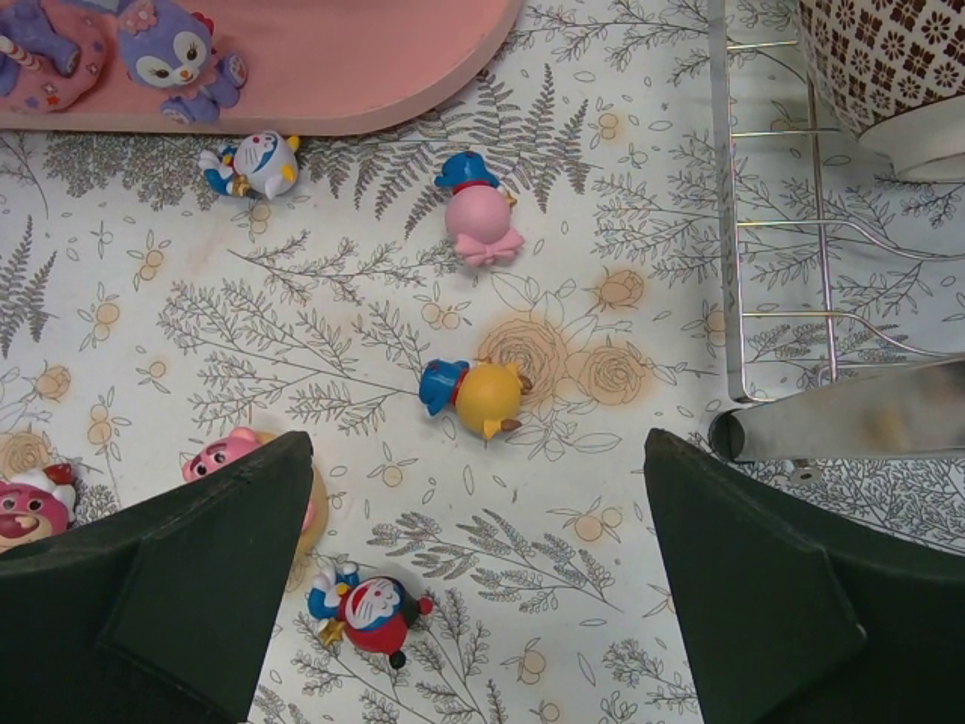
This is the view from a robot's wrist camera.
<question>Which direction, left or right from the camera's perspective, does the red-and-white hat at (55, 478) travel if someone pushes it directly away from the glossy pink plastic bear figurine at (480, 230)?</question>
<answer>left</answer>
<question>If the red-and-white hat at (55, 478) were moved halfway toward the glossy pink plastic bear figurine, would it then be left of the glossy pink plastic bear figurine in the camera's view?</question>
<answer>yes</answer>
